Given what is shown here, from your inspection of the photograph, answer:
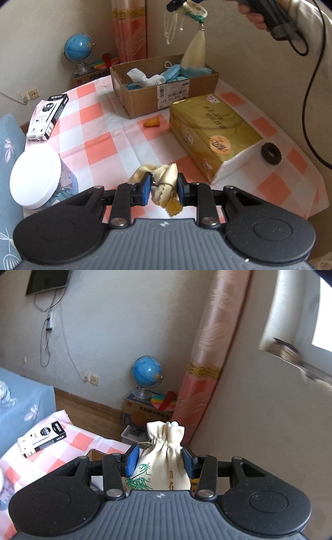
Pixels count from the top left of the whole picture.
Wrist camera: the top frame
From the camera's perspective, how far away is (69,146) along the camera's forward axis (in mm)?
262

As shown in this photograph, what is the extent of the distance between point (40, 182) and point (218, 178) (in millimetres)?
241

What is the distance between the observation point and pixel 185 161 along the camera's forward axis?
0.25m

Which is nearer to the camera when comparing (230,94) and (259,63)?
(259,63)

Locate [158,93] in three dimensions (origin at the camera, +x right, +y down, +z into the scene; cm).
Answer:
(-1.2, -8.8, 28.7)

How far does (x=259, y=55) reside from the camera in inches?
11.42

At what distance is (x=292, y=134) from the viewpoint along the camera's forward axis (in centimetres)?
28.3

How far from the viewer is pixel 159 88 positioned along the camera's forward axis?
279mm

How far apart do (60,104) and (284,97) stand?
551mm

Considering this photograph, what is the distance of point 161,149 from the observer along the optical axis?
0.26 meters

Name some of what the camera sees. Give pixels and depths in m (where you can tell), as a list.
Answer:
- checked tablecloth (99, 145): 0.264 m
- open cardboard box (165, 99): 0.311 m
- white-lidded jar (35, 176): 0.143 m
- crumpled pale yellow cloth (163, 180): 0.127 m
- dark ring (271, 153)
- black-and-white carton (48, 116): 0.291 m

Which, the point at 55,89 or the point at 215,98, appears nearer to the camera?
the point at 215,98

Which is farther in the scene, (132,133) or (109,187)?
(132,133)

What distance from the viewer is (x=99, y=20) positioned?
0.80 m

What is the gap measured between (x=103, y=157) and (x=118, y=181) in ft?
0.18

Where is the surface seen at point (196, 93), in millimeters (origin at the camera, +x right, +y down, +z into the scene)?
(73, -107, 341)

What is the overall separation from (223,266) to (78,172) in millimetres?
253

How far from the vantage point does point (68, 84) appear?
1.02 m
